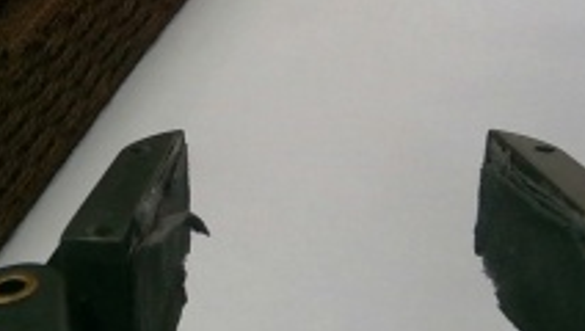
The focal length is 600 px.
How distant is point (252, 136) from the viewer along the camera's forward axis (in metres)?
0.293

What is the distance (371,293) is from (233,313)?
60mm

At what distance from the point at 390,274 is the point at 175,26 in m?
0.242

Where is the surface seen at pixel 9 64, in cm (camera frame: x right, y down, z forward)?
(-15.7, -5.6, 32.7)

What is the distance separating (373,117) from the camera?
259 mm

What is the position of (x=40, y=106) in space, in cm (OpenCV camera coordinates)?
(-14.7, -3.5, 34.6)

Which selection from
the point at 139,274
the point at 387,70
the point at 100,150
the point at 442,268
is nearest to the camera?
the point at 139,274

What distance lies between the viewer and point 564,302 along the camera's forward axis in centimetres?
7.9

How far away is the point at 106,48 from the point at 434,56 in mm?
206

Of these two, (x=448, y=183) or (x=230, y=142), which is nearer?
(x=448, y=183)

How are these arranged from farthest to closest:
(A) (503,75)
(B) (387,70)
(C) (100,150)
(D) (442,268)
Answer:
1. (C) (100,150)
2. (B) (387,70)
3. (A) (503,75)
4. (D) (442,268)

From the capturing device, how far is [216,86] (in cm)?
33.0

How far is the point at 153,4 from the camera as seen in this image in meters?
0.379

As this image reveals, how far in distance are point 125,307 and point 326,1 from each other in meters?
0.272

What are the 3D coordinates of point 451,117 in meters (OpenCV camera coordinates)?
(0.063, -0.019, 0.239)

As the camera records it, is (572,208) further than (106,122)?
No

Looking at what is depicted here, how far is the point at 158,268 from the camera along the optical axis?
0.267 ft

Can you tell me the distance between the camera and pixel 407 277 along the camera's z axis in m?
0.213

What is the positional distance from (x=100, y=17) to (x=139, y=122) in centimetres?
6.9

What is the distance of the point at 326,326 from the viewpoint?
21.9 cm

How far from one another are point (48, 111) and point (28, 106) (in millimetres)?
12

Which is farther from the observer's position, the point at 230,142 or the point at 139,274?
the point at 230,142

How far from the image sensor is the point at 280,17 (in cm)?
33.4
